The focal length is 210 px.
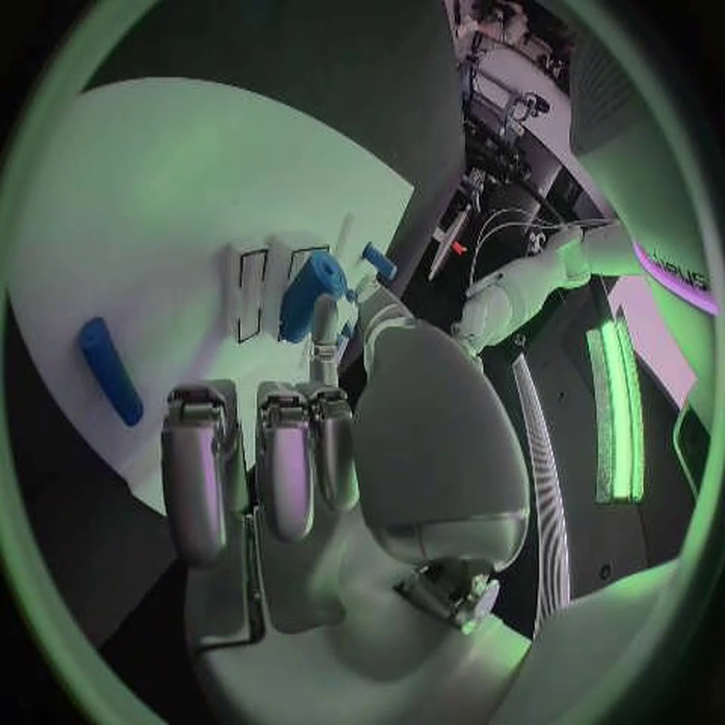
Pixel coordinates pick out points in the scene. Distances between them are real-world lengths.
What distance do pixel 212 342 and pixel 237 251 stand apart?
54mm

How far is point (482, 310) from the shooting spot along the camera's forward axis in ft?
1.137

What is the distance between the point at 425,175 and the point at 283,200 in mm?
284

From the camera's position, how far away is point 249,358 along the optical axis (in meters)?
0.161

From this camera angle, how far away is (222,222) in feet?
0.262

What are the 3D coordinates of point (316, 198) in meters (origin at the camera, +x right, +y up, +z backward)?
(-0.029, 0.093, -0.126)

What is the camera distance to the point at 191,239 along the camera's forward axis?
70 millimetres

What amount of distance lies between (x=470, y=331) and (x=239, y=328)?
0.377 m

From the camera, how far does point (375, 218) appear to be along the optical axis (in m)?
0.214

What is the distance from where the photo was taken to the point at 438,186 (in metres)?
0.358

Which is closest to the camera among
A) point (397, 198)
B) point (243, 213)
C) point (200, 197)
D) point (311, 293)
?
point (200, 197)

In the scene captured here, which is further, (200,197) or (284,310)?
(284,310)

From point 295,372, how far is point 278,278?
0.514ft

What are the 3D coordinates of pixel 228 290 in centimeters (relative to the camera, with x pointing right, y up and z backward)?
(-7.6, 3.4, -10.5)

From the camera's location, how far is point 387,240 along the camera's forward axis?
28.9 centimetres

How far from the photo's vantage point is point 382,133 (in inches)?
5.40

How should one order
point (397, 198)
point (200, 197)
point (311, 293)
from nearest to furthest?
point (200, 197)
point (311, 293)
point (397, 198)

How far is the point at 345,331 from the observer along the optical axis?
31.0 centimetres

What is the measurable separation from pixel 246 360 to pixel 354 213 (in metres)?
0.145

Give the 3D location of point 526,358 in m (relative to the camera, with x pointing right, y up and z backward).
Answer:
(2.309, 0.041, -2.219)

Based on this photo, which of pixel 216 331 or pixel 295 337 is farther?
pixel 295 337

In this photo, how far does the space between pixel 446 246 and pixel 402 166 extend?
4.798 ft
